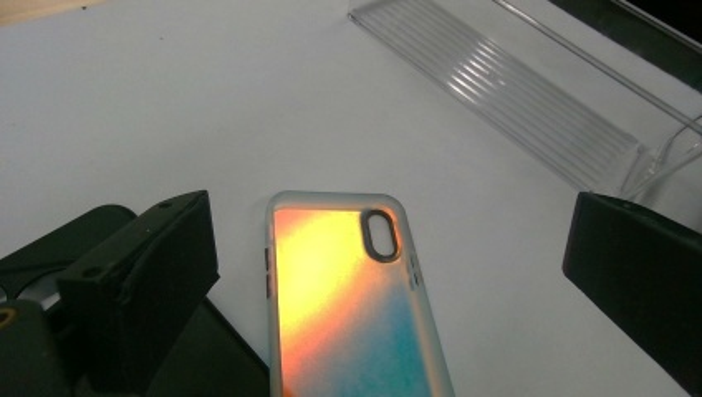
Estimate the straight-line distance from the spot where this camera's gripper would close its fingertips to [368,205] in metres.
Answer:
0.093

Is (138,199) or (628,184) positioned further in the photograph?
(628,184)

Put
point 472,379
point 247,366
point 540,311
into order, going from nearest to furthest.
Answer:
point 247,366 → point 472,379 → point 540,311

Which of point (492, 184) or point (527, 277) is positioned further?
point (492, 184)

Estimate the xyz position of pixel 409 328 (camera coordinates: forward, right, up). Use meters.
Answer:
(0.172, 0.028, -0.062)

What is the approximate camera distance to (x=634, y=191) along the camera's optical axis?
0.833 ft

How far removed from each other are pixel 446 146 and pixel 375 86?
0.067 m

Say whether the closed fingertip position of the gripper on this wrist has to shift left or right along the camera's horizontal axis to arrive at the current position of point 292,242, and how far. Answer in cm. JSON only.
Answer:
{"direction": "left", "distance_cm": 4.0}

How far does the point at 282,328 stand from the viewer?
16.1 centimetres

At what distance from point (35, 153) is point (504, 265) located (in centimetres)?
25.4

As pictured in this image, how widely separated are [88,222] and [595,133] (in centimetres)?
33.7

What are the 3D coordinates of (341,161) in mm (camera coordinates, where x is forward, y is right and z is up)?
(217, -6, 23)

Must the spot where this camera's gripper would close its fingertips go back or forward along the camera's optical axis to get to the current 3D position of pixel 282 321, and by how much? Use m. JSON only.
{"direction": "forward", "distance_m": 0.051}

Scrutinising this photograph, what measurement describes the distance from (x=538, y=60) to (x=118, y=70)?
0.329m

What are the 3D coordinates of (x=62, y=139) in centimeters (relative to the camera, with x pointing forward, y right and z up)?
(18.7, -15.2, 3.1)

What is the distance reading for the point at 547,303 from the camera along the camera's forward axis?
0.640 ft

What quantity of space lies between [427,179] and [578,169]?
119mm

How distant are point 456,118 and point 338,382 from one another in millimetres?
190

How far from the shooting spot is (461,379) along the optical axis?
0.542ft

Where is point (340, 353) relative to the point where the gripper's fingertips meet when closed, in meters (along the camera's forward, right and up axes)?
(0.049, -0.015, -0.067)

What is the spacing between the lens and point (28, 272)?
0.466 feet

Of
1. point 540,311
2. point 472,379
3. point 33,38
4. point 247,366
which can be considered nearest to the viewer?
point 247,366

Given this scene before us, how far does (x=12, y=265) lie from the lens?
14.2 cm

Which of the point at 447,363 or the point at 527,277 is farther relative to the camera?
the point at 527,277

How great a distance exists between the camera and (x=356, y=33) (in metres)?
0.286

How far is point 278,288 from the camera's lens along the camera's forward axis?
0.557 ft

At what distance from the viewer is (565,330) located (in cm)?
18.9
